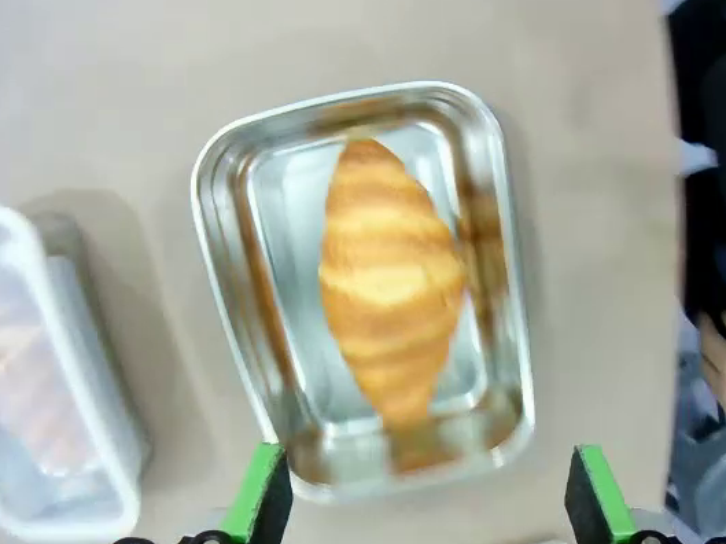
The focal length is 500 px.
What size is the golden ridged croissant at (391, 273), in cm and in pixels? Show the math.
Real size ≈ 12.1 cm
Edge pixels: (376, 410), (404, 167)
Size in the image = √((404 - 376)² + (410 - 167)²) = 245 px
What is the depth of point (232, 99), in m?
0.220
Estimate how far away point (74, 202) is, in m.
0.223
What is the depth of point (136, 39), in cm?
20.1
